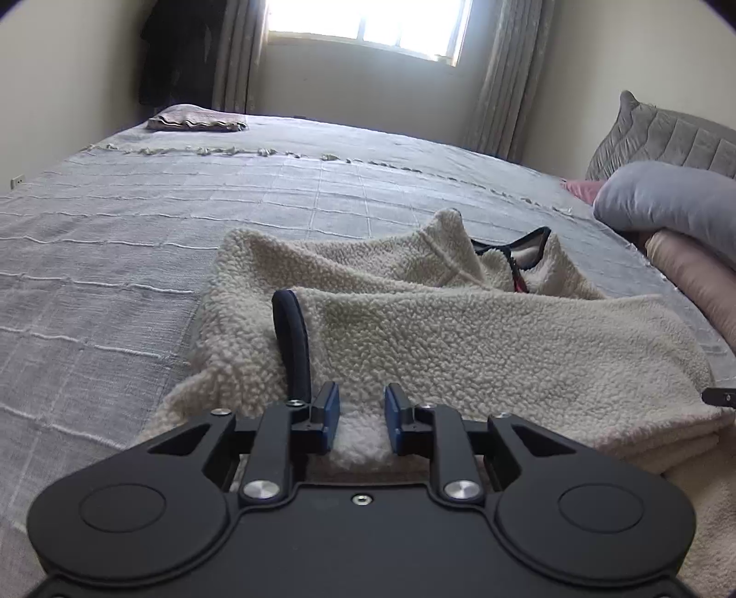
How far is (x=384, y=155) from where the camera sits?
808 millimetres

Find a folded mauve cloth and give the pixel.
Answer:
(198, 121)

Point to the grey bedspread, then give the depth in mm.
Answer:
(138,258), 262 mm

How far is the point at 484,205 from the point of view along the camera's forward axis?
601 mm

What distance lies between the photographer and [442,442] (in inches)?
3.22

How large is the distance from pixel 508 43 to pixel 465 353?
7.876 feet

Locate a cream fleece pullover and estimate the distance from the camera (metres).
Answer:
(460,341), 0.196 metres

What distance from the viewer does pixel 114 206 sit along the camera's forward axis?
0.338 metres

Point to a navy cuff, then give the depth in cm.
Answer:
(292, 341), 15.2 cm

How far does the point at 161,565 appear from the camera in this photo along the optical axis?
0.114 ft

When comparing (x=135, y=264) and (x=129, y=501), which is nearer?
(x=129, y=501)

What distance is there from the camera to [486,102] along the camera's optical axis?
181.6 cm

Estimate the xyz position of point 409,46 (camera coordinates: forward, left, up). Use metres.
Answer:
(1.811, -0.348, 1.806)

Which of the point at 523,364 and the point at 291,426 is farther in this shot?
the point at 523,364

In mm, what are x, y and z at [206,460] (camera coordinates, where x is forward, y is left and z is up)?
(67, 35, -35)

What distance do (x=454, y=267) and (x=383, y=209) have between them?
0.612ft

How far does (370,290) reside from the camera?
9.67 inches

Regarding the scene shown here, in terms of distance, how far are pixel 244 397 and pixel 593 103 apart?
7.377 feet

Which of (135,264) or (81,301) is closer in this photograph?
(81,301)

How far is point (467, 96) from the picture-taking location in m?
1.903

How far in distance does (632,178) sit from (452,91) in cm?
159.5
